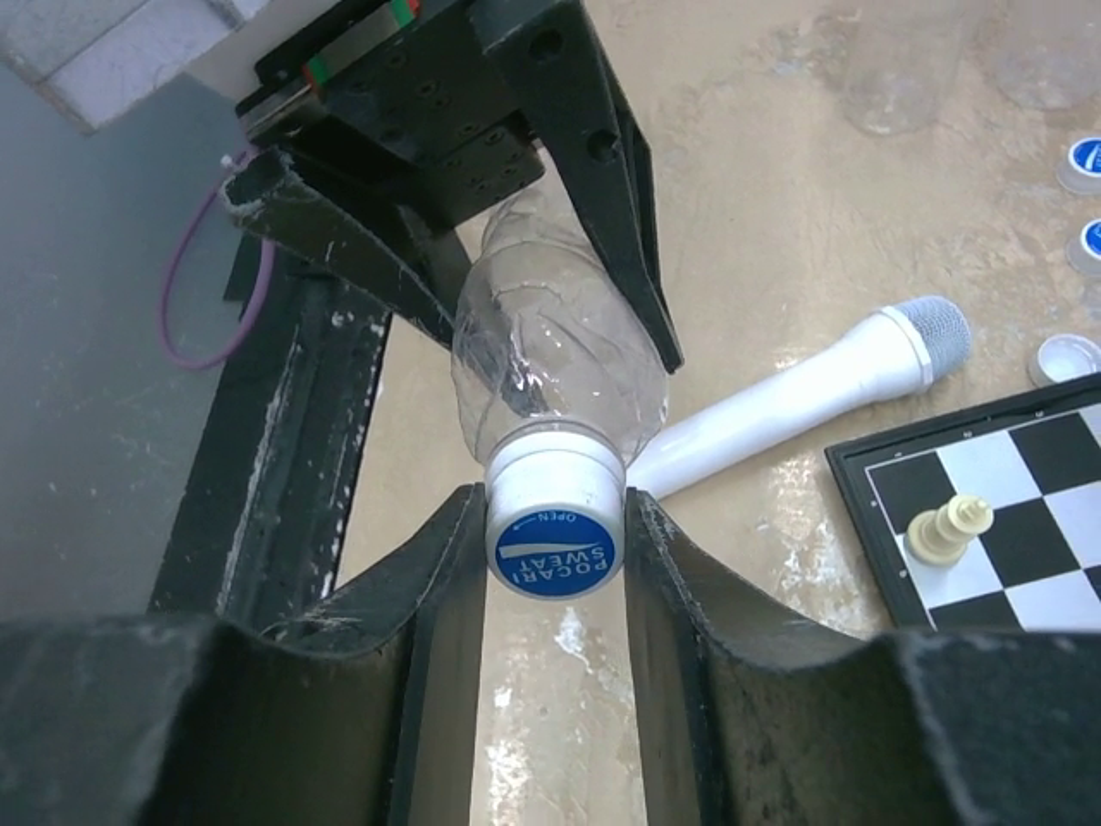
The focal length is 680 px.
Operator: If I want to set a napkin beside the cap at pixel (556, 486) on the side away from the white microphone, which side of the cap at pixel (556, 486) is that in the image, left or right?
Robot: left
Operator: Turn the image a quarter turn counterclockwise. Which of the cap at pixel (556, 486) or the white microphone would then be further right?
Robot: the cap
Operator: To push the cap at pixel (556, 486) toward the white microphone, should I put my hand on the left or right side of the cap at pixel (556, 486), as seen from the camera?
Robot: left
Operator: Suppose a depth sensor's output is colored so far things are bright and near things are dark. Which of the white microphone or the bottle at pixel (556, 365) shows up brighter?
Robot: the white microphone
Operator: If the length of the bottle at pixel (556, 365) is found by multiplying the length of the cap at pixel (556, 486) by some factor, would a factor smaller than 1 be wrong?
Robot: yes
